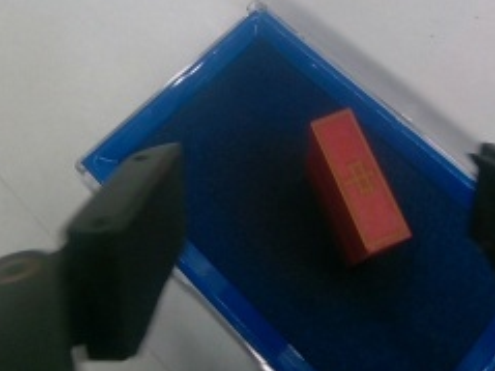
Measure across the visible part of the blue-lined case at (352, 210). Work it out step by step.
Actual size ≈ 8.3 cm
Endpoints: (228, 326), (425, 143)
Apparent size = √((425 - 228)² + (326 - 143)²) = 269 px
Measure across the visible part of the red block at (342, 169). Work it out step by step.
Actual size ≈ 3.3 cm
Endpoints: (318, 118), (381, 251)
Apparent size = √((381 - 318)² + (251 - 118)²) = 147 px
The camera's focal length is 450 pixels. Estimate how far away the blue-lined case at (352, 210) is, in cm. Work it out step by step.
Distance = focal length · actual size / apparent size = 450 · 8.3 / 269 = 13.9 cm
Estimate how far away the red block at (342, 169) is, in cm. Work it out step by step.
Distance = focal length · actual size / apparent size = 450 · 3.3 / 147 = 10.1 cm
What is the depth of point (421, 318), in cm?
13.0
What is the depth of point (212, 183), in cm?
14.4
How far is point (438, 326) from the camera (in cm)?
12.9
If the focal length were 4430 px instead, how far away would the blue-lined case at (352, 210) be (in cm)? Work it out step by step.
Distance = focal length · actual size / apparent size = 4430 · 8.3 / 269 = 136.7 cm
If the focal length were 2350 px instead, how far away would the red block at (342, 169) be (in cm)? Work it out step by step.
Distance = focal length · actual size / apparent size = 2350 · 3.3 / 147 = 52.8 cm
